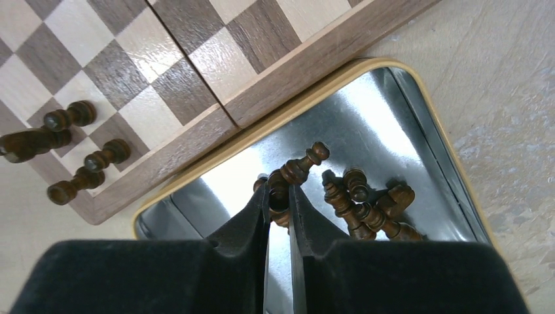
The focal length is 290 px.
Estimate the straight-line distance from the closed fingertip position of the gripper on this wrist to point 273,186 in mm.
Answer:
5

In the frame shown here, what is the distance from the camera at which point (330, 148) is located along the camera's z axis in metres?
0.194

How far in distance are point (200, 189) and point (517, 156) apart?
223mm

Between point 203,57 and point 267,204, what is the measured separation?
9.7 cm

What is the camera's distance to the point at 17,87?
0.582 feet

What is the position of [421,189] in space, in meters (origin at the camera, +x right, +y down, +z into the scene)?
(0.096, 0.019, 0.196)

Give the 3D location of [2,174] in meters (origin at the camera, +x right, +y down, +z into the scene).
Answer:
(-0.233, 0.010, 0.233)

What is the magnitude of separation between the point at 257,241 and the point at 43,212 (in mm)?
262

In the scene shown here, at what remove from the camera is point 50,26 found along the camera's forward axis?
0.161 metres

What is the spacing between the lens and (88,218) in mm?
210

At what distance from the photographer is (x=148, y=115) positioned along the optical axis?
0.575ft

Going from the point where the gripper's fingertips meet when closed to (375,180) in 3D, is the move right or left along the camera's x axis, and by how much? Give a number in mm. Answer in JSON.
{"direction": "right", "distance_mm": 67}

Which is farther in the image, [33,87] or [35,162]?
[35,162]

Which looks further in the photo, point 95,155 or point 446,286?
point 95,155

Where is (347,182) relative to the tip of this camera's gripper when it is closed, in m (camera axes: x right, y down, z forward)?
(0.046, -0.001, 0.044)

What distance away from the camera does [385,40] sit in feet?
0.559

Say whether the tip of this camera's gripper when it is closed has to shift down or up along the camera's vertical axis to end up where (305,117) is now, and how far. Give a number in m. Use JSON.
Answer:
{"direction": "up", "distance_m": 0.044}

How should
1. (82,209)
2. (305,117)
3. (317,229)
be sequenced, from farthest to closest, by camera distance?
(82,209)
(305,117)
(317,229)

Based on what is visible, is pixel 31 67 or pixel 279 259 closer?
pixel 31 67

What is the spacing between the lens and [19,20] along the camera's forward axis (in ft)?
0.532

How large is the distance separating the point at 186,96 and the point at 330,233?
0.126 metres

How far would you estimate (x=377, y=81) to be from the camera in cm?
17.5

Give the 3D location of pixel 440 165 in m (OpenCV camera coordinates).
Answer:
(0.105, 0.002, 0.189)

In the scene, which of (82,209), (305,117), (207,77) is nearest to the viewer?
(207,77)

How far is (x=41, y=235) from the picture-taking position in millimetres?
254

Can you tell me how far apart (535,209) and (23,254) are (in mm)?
434

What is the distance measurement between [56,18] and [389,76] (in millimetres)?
196
